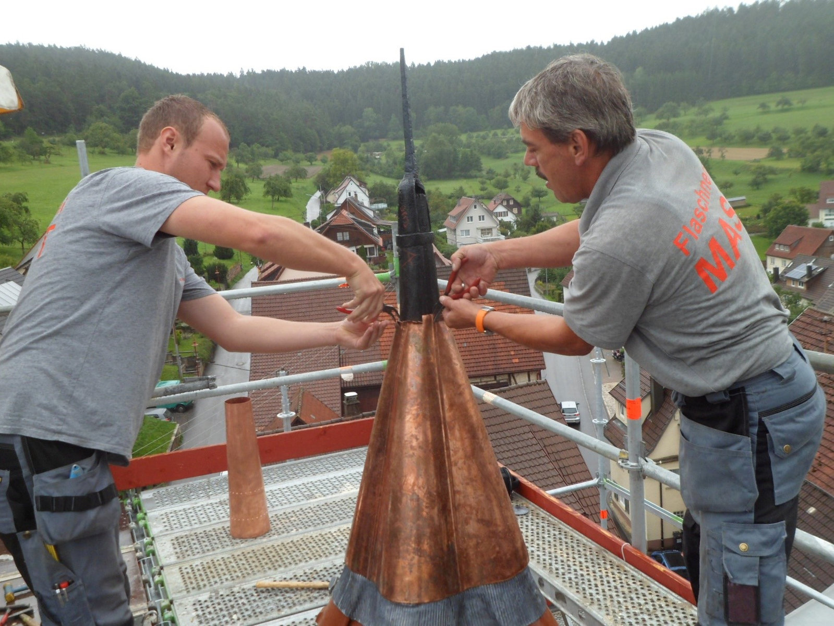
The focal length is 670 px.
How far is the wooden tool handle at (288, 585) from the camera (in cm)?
264.6
